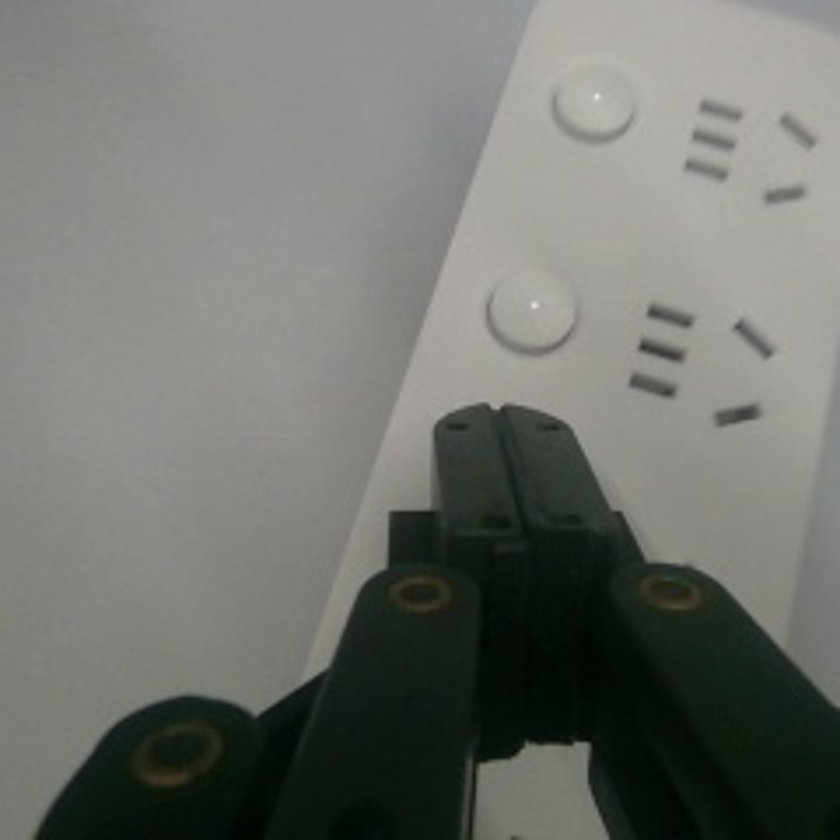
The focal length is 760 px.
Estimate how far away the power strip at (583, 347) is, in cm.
12.4
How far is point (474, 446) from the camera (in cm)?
8.7
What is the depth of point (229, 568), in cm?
14.5
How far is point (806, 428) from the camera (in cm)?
12.1
